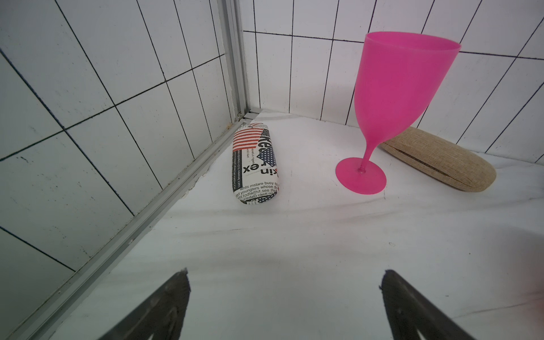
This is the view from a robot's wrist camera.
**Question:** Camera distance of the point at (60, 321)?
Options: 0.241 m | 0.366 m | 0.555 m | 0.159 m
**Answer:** 0.159 m

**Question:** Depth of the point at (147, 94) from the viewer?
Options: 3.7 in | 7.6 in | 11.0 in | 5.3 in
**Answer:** 11.0 in

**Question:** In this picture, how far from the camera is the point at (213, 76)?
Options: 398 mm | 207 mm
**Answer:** 398 mm

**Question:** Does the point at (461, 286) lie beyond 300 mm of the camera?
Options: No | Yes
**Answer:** No

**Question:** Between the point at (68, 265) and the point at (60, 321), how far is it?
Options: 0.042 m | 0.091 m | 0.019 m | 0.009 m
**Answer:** 0.091 m

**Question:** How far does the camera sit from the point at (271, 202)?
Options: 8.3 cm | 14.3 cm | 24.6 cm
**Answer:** 24.6 cm

